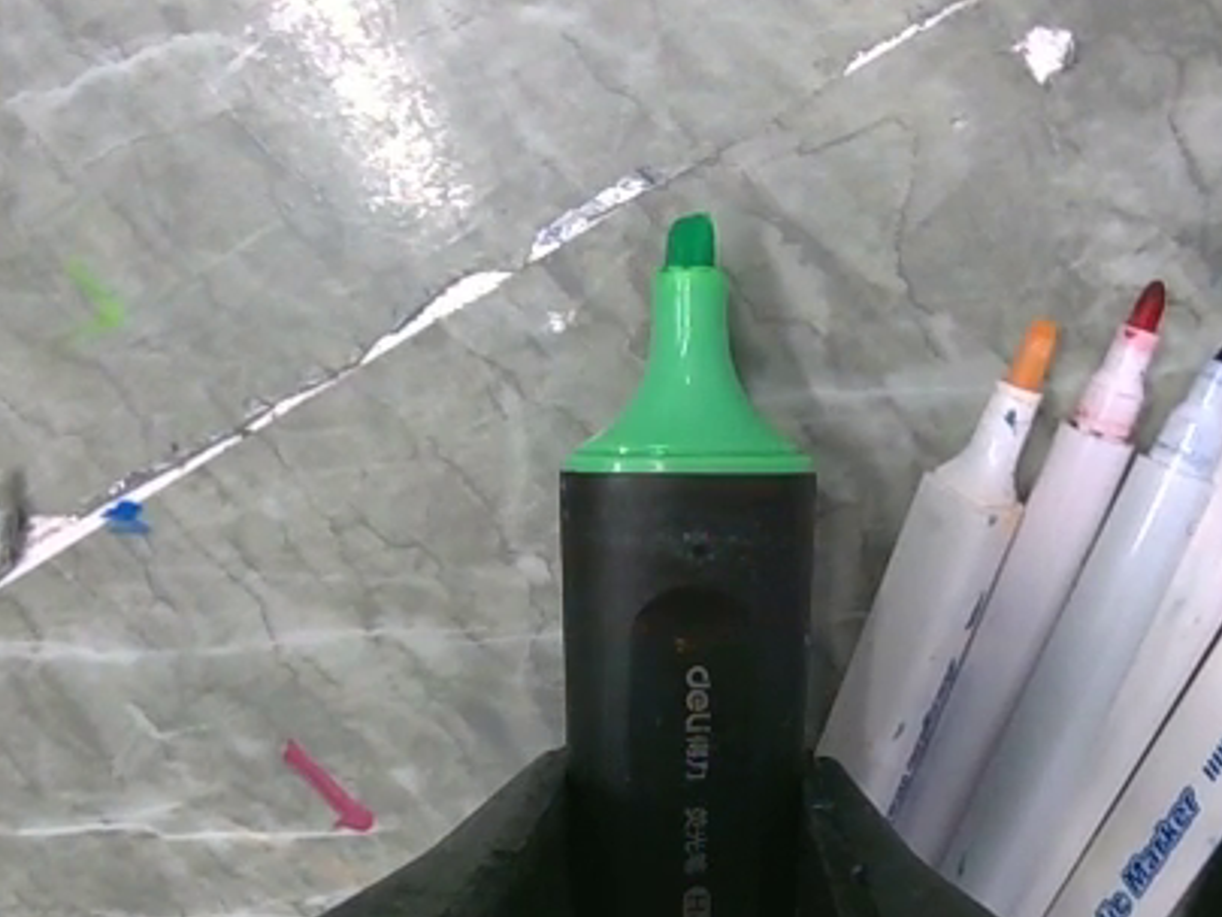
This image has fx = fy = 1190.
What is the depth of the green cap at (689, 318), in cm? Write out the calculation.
Physical size ≈ 2.7 cm
Opposite edges: (689, 216), (689, 473)
Apparent size = 473 − 216 = 257 px
Distance from the camera = focal length × physical size / apparent size = 1190 × 2.7 / 257 = 12.5 cm
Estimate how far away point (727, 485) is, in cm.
12.1
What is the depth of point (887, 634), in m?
0.147
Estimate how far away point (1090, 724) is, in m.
0.144
